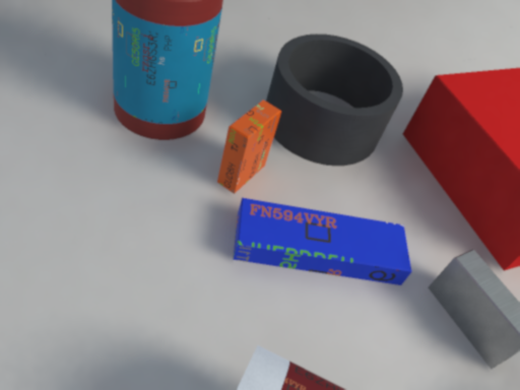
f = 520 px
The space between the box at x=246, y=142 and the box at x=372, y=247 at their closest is 1.6 centimeters.
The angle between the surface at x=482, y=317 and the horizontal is 90°.
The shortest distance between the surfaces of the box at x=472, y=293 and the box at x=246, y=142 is 13.1 centimeters.
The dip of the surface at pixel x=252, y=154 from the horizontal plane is 90°.
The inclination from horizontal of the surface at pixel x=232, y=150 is 90°.
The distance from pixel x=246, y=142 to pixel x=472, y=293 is 15.2 centimeters.
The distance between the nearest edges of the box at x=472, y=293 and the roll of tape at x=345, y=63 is 10.3 centimeters.
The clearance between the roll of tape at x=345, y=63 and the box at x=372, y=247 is 5.7 centimeters.
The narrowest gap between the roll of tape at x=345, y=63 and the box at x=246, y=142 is 2.6 centimeters.
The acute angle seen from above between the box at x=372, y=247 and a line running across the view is 3°.
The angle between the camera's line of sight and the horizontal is 48°.
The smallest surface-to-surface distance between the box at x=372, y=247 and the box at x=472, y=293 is 1.7 centimeters.
